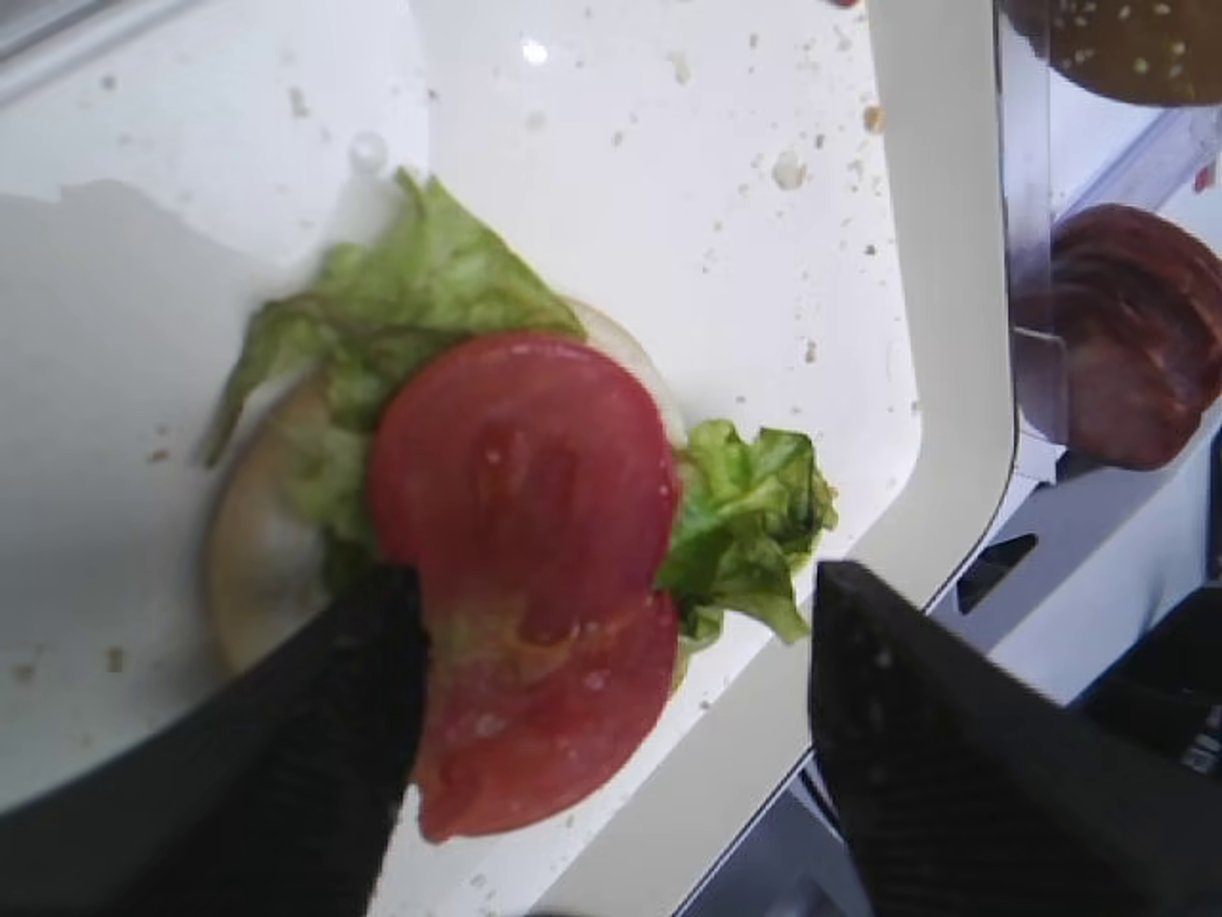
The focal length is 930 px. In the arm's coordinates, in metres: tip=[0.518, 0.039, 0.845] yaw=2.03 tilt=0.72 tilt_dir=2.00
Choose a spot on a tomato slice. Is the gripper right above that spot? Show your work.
Tomato slice: at (524, 486)
Going straight down, the gripper lands at: (518, 561)
Gap right in the picture ≈ 0.002 m
Gap up in the picture ≈ 0.011 m
Picture right, in the arm's axes = (cos(yaw), sin(yaw)) = (cos(2.03), sin(2.03)) = (-0.443, 0.896)
Picture up, in the arm's axes = (-sin(yaw), cos(yaw)) = (-0.896, -0.443)
Move = gap right × picture right + gap up × picture up = 0.002 × (-0.443, 0.896) + 0.011 × (-0.896, -0.443) = (-0.011, -0.003) m
Target = tip + move = (0.518, 0.039) + (-0.011, -0.003) = (0.507, 0.036) m
Distance to move = √((-0.011)² + (-0.003)²) = 0.011 m
Lined up (within 0.02 m)? 0.011 < 0.02, so yes
